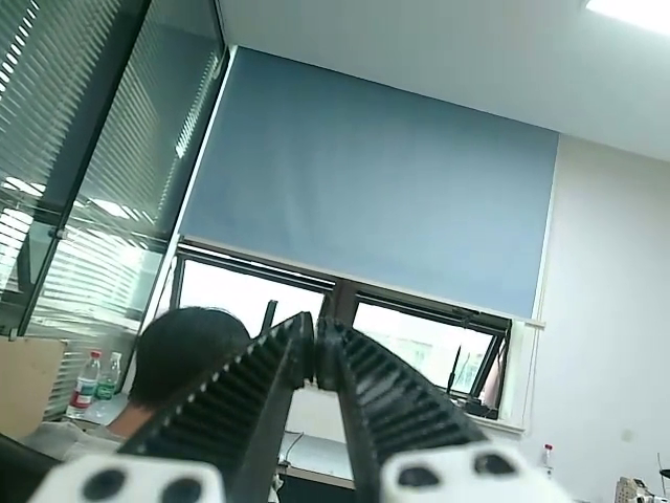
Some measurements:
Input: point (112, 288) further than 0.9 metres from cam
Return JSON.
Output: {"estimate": true}
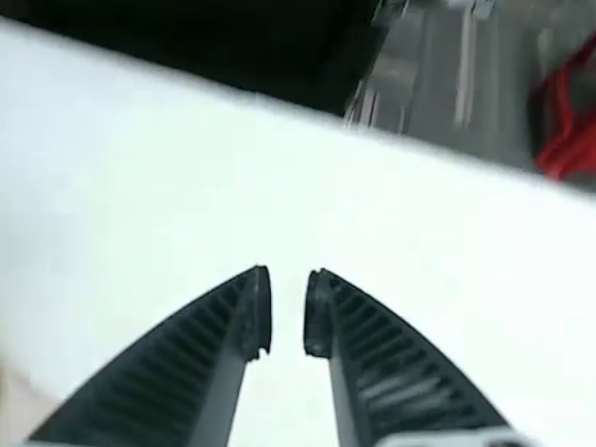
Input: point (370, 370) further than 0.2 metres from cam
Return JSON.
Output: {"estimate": false}
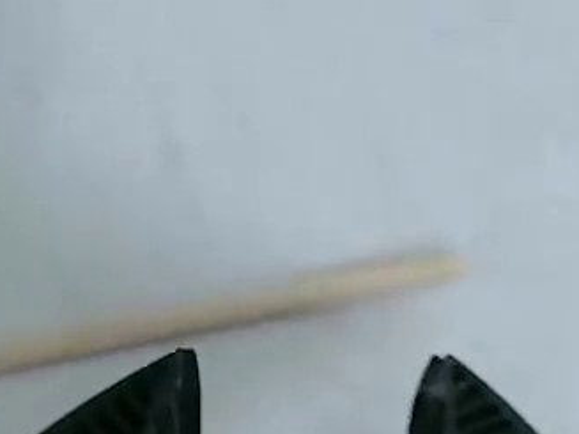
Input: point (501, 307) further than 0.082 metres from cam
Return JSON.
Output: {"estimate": true}
